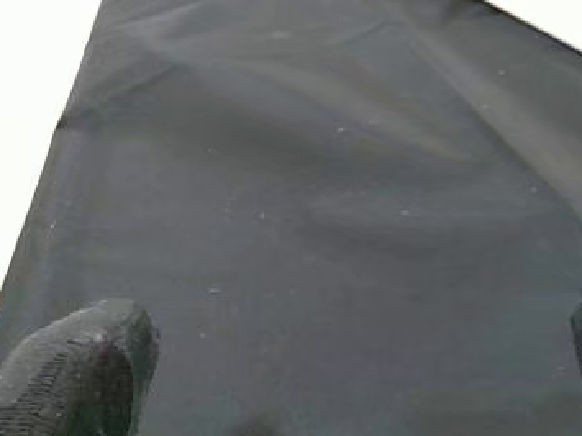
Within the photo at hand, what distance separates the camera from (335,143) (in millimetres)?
259

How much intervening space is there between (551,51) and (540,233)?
0.377 ft

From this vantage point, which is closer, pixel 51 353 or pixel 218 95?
pixel 51 353

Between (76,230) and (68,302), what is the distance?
3.9 centimetres

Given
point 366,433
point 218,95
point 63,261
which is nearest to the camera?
point 366,433

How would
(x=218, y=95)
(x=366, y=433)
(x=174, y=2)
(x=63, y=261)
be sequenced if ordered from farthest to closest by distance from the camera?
1. (x=174, y=2)
2. (x=218, y=95)
3. (x=63, y=261)
4. (x=366, y=433)

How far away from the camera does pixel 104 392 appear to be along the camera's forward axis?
81 mm

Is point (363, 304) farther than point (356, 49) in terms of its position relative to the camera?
No

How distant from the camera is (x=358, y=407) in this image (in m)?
0.167

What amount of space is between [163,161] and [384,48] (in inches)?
4.64

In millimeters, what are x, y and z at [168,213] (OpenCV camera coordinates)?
(-45, -1, 250)

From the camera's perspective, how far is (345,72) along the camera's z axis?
306mm

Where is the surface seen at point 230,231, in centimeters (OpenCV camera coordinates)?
(-2.1, 0.5, 23.4)

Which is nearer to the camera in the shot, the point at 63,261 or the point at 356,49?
the point at 63,261

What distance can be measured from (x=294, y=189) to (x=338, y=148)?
0.088ft

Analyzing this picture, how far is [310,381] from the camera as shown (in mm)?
176

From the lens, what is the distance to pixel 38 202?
0.269 m

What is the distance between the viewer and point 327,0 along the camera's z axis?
382 millimetres

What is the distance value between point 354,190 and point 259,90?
99 millimetres

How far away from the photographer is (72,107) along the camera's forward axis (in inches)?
13.25

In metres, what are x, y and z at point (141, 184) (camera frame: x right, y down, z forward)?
(-0.059, -0.013, 0.269)

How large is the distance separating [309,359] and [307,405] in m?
0.015

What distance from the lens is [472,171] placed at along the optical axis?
0.228m
